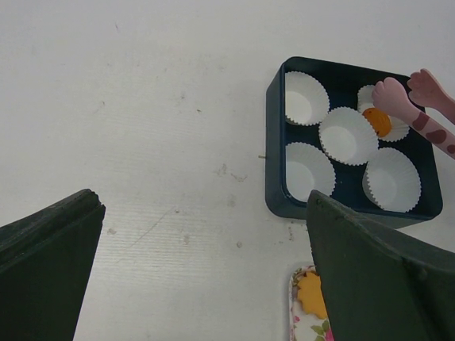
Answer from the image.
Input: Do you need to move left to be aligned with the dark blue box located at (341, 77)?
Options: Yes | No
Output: No
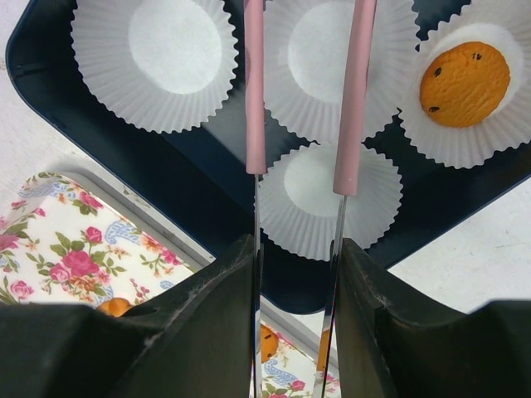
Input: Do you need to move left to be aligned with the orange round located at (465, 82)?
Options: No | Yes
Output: No
